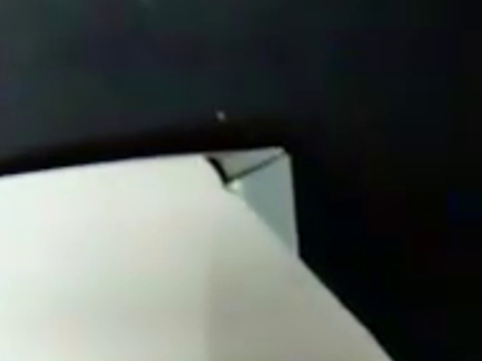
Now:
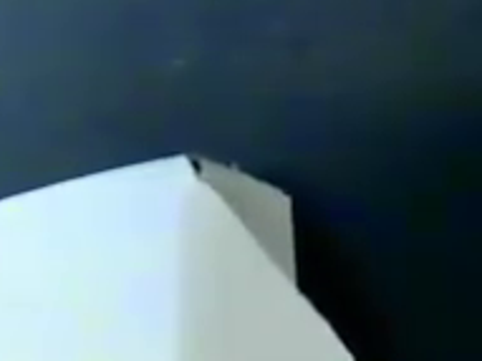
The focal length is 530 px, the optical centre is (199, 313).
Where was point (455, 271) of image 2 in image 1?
[456, 233]
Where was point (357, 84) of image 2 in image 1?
[356, 36]
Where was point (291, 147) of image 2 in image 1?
[285, 101]
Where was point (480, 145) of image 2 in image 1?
out of view
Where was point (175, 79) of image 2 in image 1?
[143, 20]
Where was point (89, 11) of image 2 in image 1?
out of view
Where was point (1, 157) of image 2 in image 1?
out of view
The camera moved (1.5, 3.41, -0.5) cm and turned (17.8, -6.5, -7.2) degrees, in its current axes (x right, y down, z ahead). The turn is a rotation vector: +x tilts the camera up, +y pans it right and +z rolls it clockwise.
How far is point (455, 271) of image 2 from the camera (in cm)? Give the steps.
Same point in image 1: (456, 233)
Lens distortion: too large to triangulate
Depth by eye ~ 11.2 cm
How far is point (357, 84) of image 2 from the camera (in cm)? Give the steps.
Same point in image 1: (356, 36)
Lens distortion: too large to triangulate
Depth by eye ~ 12.1 cm
